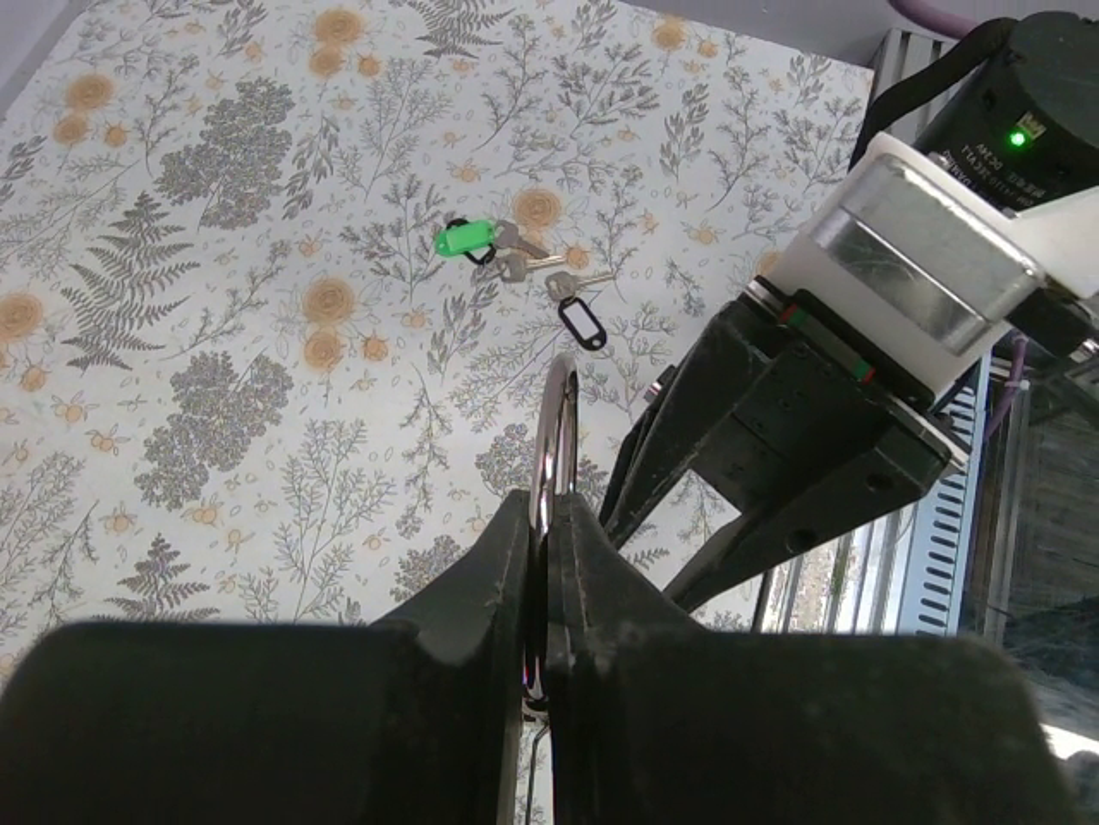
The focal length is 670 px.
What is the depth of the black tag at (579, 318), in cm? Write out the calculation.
Physical span ≈ 4.8 cm
Endpoints: (565, 299), (600, 348)
Apparent span = sqrt((600 - 565)^2 + (348 - 299)^2) = 60 px
Depth = focal length * physical span / apparent span = 670 * 4.8 / 60 = 53.6 cm
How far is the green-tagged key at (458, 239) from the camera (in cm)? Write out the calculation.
Physical span ≈ 4.8 cm
Endpoints: (434, 245), (493, 231)
Apparent span = sqrt((493 - 434)^2 + (245 - 231)^2) = 61 px
Depth = focal length * physical span / apparent span = 670 * 4.8 / 61 = 52.7 cm
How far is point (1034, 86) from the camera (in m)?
0.176
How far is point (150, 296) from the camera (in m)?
0.510
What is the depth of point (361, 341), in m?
0.504
